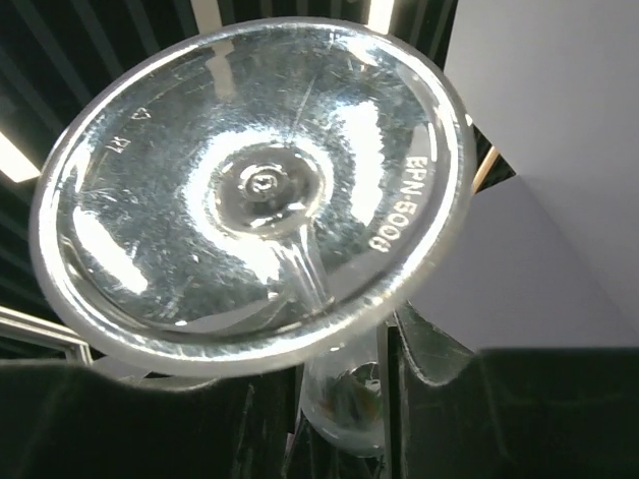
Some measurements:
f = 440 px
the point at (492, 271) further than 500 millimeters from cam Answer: Yes
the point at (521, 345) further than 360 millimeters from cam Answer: Yes
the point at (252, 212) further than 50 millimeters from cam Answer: Yes
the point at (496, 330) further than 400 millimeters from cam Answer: Yes
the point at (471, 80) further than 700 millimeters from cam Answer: Yes
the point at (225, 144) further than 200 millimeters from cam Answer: No
